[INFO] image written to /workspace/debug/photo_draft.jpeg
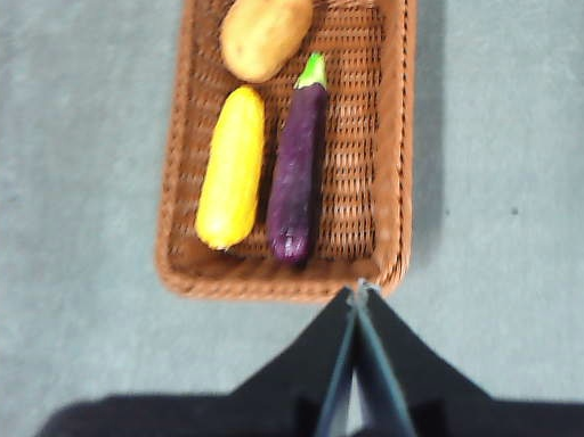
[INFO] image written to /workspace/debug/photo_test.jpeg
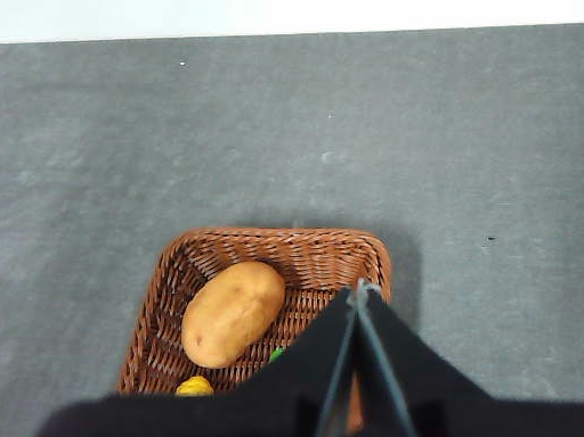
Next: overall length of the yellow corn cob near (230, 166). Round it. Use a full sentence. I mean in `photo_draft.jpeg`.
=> Physically, the yellow corn cob near (230, 166) is about 0.14 metres in length.
